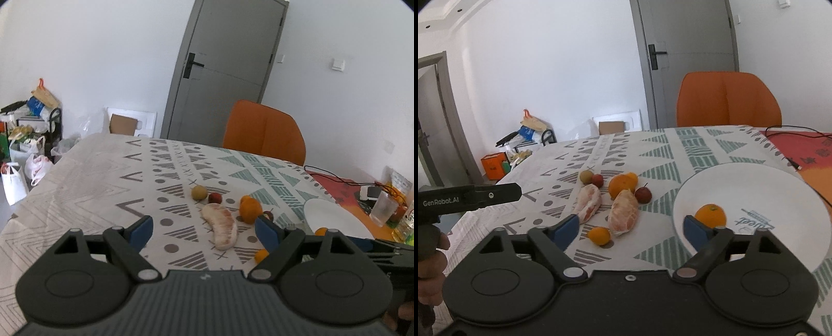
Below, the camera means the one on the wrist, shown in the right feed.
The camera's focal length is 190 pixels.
How much further from the camera does pixel x=557, y=167 appear to be than the white plate @ x=767, y=197? Tell me briefly.
The front-to-back separation from the white plate @ x=767, y=197 back to pixel x=557, y=167 is 22.1 cm.
Distance of pixel x=523, y=178 from camera < 20 cm? (Y/N)
N
How far away from the viewer does pixel x=613, y=96 sit? Tell me briefly.
The depth of pixel x=613, y=96 is 167.9 cm.
whats closer to the camera pixel x=669, y=80 or pixel x=711, y=215
Tell me briefly.
Comparing pixel x=669, y=80 with pixel x=711, y=215, the nearer to the camera is pixel x=711, y=215.
distance from camera to pixel x=670, y=48? Tell me briefly.
In this image, the depth of pixel x=670, y=48 is roughly 139.5 cm.
Check: pixel x=724, y=19 nearer than 200 cm to camera? (Y/N)
Y
Tell me how far it is between the white plate @ x=767, y=197 and pixel x=724, y=19. Tell me briefly.
The distance of the white plate @ x=767, y=197 from pixel x=724, y=19 is about 177.8 cm.
